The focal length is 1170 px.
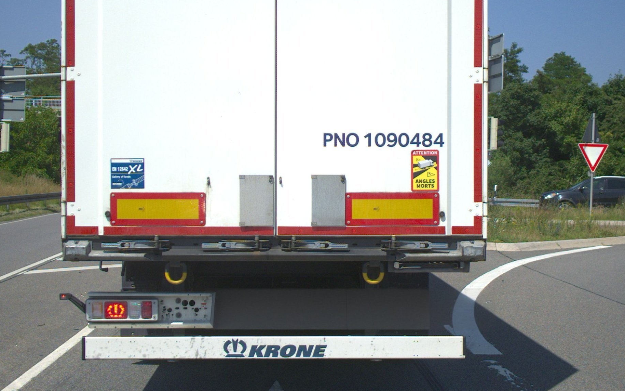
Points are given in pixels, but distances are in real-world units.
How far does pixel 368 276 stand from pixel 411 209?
2073mm

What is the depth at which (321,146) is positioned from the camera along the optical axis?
6994 millimetres

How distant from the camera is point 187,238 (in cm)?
696

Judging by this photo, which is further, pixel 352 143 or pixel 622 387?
pixel 622 387

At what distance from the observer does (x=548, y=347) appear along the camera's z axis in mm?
10828

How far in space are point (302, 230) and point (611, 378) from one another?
10.6 ft

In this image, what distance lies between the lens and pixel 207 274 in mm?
8914

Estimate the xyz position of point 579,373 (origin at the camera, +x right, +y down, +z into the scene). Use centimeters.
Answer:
(214, 142, 943)

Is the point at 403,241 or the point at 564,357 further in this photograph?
the point at 564,357

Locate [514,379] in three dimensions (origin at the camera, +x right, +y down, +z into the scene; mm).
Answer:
(1562, 1416, 9080)

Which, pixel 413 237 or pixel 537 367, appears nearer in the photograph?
pixel 413 237

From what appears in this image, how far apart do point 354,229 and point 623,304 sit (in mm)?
8374

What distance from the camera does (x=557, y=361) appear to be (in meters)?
10.0

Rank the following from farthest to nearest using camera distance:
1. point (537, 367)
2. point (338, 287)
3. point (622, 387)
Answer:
1. point (338, 287)
2. point (537, 367)
3. point (622, 387)

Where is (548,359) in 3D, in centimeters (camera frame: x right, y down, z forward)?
(205, 141, 1018)

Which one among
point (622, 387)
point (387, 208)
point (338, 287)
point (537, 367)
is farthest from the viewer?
point (338, 287)

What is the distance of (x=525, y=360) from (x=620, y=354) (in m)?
1.03

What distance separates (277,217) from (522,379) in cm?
288

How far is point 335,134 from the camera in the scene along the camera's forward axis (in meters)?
7.15

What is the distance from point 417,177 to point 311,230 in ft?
2.46

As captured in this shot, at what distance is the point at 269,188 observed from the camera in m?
7.24

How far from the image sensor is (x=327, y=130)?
7177 mm

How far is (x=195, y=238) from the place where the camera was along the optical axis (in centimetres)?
696
